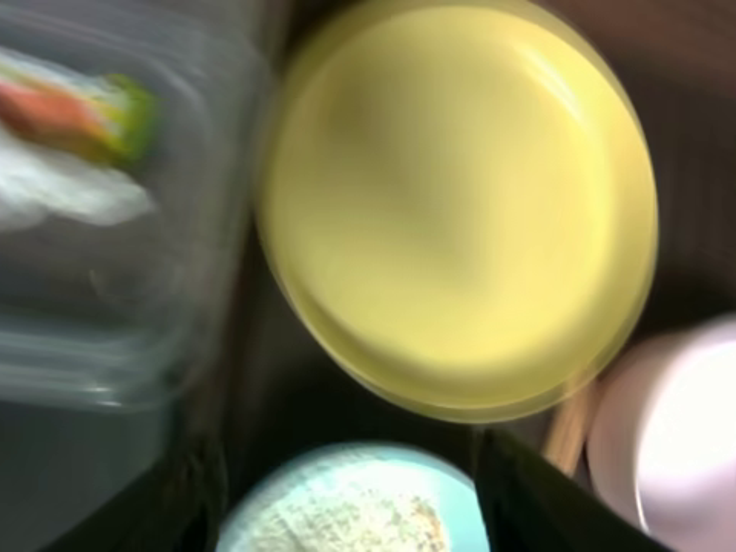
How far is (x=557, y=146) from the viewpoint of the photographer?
0.248m

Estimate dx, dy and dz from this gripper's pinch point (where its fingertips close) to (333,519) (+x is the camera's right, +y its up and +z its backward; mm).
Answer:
(-10, -71, -119)

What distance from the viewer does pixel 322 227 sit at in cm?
21.7

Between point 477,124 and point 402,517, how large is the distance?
18.5cm

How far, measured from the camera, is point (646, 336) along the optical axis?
0.265 meters

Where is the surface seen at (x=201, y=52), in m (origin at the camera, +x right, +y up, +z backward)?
(-0.071, 0.095, -0.209)

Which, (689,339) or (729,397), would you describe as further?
(729,397)

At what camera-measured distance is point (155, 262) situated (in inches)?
7.94

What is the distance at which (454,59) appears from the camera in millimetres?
234

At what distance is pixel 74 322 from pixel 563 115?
23.9cm

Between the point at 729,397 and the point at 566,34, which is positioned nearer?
the point at 566,34

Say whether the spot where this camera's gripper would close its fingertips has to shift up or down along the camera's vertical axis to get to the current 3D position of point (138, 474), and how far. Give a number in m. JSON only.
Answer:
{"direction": "down", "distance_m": 0.047}

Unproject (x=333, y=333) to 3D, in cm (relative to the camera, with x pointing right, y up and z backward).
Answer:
(-1.5, -2.4, -21.0)

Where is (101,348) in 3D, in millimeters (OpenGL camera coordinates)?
(-108, -29, -196)

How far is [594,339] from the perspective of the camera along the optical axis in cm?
23.8

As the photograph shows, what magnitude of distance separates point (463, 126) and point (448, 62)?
0.030 metres

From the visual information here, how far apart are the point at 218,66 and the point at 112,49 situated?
0.143ft

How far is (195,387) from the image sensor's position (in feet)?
0.671

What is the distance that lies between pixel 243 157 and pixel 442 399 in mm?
137

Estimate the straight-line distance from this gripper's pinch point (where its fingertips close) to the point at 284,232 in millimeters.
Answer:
125

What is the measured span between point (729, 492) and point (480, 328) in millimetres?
159

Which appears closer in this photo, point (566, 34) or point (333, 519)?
point (333, 519)

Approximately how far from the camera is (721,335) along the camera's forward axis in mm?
218

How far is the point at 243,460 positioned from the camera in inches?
8.21

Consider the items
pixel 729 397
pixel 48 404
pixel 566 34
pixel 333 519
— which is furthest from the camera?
pixel 729 397

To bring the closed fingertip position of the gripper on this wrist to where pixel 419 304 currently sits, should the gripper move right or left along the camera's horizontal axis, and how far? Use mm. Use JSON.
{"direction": "right", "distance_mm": 29}

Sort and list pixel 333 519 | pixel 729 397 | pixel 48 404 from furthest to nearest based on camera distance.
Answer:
pixel 729 397
pixel 333 519
pixel 48 404
